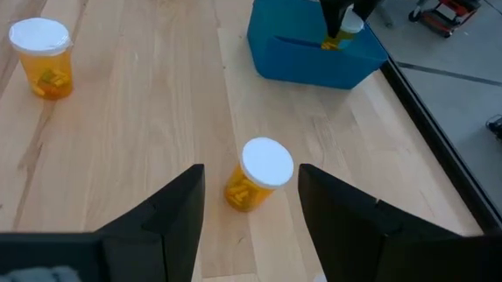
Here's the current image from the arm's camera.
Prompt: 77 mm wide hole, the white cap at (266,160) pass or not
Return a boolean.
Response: true

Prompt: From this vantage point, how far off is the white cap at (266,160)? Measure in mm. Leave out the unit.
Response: 230

